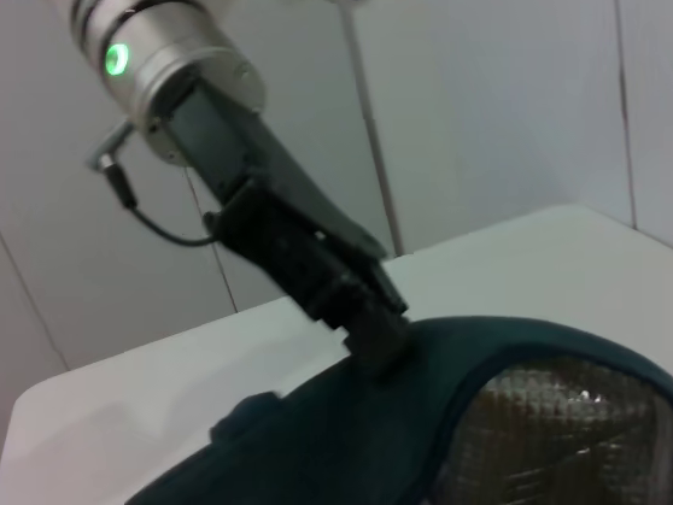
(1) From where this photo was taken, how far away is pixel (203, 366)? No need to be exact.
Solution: 66 centimetres
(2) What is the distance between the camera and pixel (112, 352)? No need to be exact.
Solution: 156 centimetres
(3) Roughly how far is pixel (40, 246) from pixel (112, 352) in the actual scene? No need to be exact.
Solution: 27 centimetres
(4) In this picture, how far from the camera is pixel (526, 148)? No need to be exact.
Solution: 83 centimetres
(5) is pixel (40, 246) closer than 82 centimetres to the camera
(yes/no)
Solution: no
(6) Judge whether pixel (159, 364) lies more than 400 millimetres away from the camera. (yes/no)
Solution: yes
